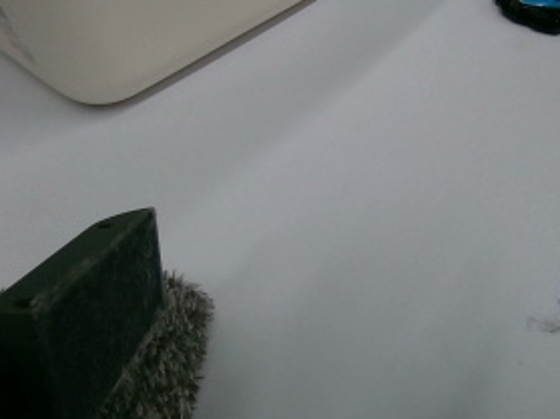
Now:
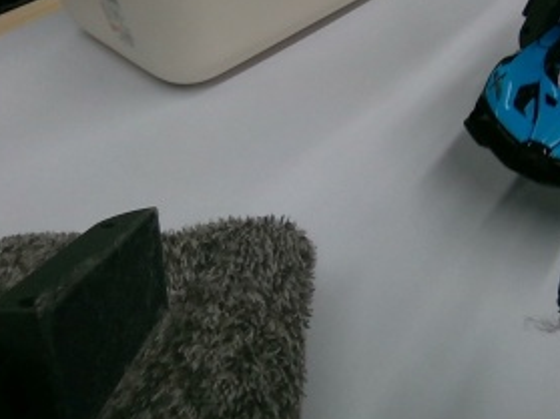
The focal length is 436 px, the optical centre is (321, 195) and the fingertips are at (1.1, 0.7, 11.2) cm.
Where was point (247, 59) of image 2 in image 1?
[173, 73]
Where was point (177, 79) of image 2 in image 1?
[91, 98]
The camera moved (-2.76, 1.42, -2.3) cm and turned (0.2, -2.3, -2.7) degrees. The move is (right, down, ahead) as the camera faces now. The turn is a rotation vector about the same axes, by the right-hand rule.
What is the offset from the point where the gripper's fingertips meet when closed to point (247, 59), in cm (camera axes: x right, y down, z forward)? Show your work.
Same point in image 1: (173, 73)
Lens distortion: small
Without the rotation = (173, 73) rotated by (-0.2, 2.3, 2.7) degrees = (198, 70)
Parallax in x = 198 - 247 = -49 px
Pixels from centre = 198 - 321 = -123 px
Depth = (focal length × move right - pixels from centre × move ahead) / parallax = (436 × (-2.76) - (-123) × (-2.3)) / (-49) = (-1203.36 - 282.9) / (-49) = -1486.26 / (-49) = 30.3 cm
Right of the camera = (x - centre x) × depth / focal length = (247 - 321) × 30.3 / 436 = -5.1 cm
Down from the camera = (y - centre y) × depth / focal length = (59 - 195) × 30.3 / 436 = -9.5 cm
Offset = (right, down, depth) - fingertips = (-5.1, -9.5, 30.3) - (1.1, 0.7, 11.2) = (-6.2, -10.2, 19.1) cm
Is that point where the fingertips would close? no
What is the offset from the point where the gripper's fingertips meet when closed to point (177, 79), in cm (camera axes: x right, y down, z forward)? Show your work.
Same point in image 1: (91, 98)
Lens distortion: small
Without the rotation = (91, 98) rotated by (-0.2, 2.3, 2.7) degrees = (118, 91)
Parallax in x = 118 - 177 = -59 px
Pixels from centre = 118 - 321 = -203 px
Depth = (focal length × move right - pixels from centre × move ahead) / parallax = (436 × (-2.76) - (-203) × (-2.3)) / (-59) = (-1203.36 - 466.9) / (-59) = -1670.26 / (-59) = 28.3 cm
Right of the camera = (x - centre x) × depth / focal length = (177 - 321) × 28.3 / 436 = -9.3 cm
Down from the camera = (y - centre y) × depth / focal length = (79 - 195) × 28.3 / 436 = -7.5 cm
Offset = (right, down, depth) - fingertips = (-9.3, -7.5, 28.3) - (1.1, 0.7, 11.2) = (-10.4, -8.2, 17.1) cm
Is that point where the fingertips would close? no
